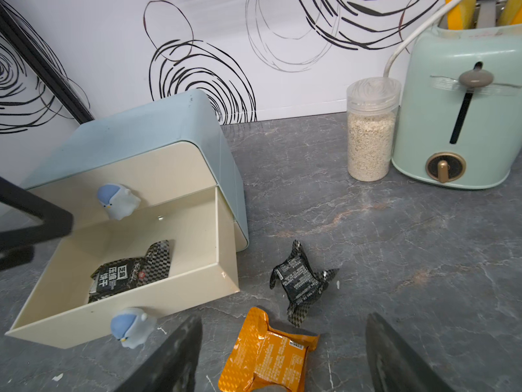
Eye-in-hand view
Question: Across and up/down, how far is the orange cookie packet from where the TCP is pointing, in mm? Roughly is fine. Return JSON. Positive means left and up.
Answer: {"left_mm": 18, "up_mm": -125}

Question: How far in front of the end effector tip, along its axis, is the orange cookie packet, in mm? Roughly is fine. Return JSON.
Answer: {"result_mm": 51}

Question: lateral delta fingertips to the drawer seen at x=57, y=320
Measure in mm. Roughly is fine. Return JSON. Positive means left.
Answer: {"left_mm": 178}

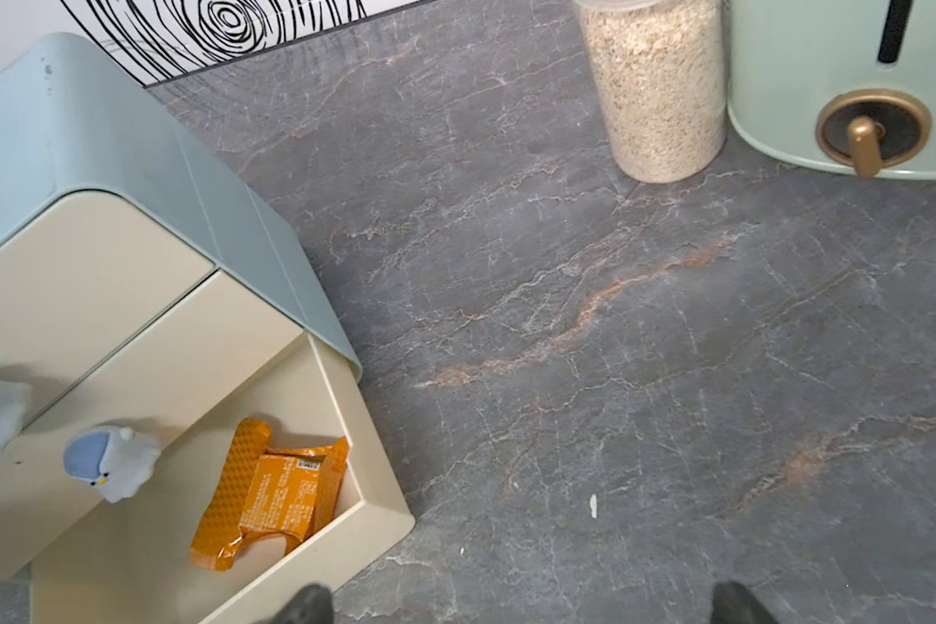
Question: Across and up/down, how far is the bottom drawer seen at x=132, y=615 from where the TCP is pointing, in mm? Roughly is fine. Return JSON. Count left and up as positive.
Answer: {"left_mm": 204, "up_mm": -182}

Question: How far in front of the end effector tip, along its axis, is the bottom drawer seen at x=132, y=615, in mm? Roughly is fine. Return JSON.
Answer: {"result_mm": 120}

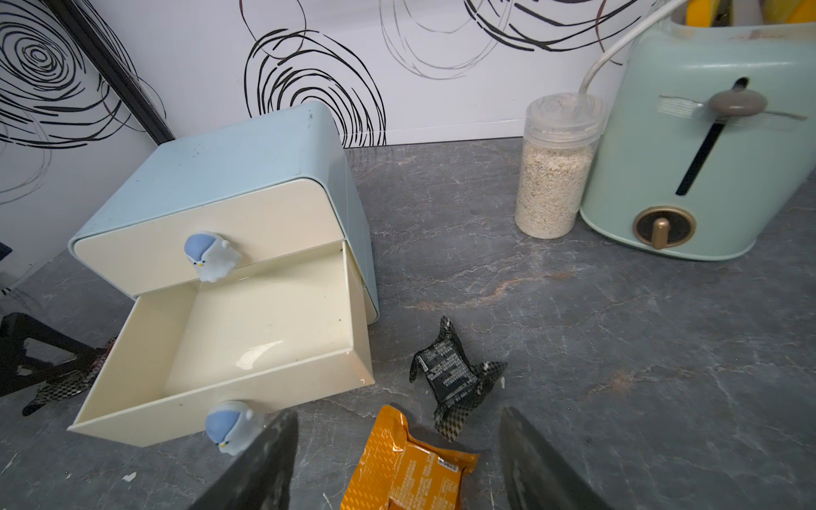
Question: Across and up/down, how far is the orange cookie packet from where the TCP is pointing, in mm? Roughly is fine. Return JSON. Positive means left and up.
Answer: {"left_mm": -4, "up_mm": -123}

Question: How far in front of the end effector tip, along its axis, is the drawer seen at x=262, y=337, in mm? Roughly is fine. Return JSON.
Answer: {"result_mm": 117}

